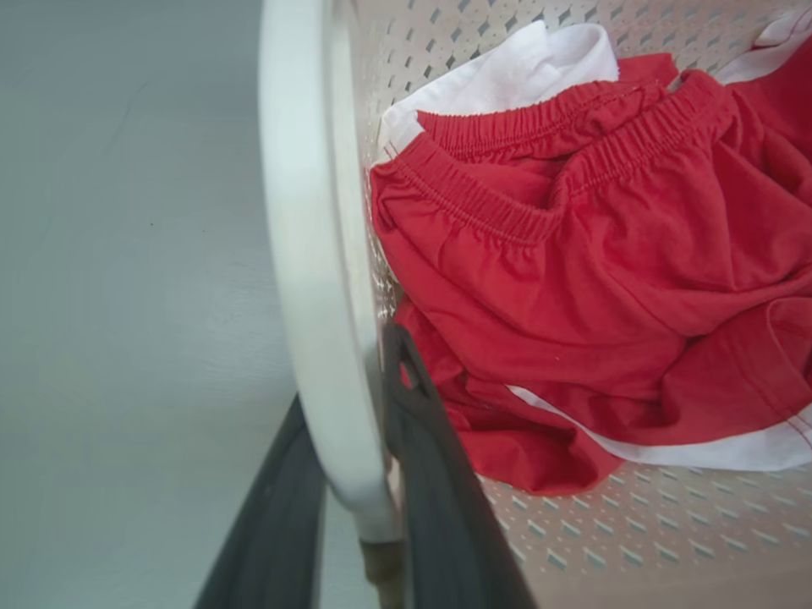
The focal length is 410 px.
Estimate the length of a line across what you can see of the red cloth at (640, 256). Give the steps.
Real size ≈ 18.8 cm
Opposite edges: (626, 58), (656, 463)
Apparent size = √((656 - 626)² + (463 - 58)²) = 406 px
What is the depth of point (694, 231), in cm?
16.3
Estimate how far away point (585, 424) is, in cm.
18.8
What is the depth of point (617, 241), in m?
0.169
